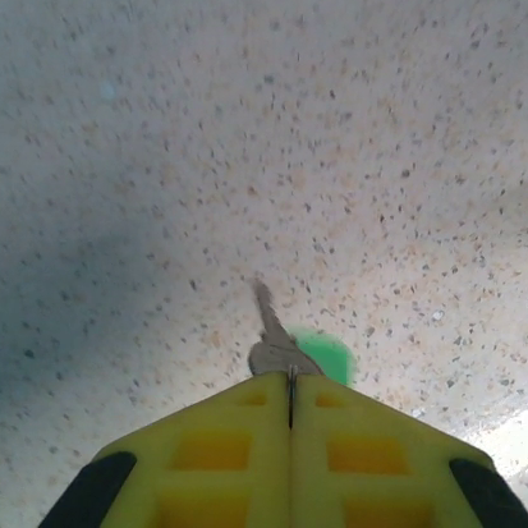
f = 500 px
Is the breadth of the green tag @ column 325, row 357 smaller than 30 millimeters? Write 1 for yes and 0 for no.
1
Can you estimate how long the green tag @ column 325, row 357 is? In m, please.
0.03
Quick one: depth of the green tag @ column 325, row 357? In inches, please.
8
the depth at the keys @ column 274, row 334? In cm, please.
21
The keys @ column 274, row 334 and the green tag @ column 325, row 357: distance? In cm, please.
2
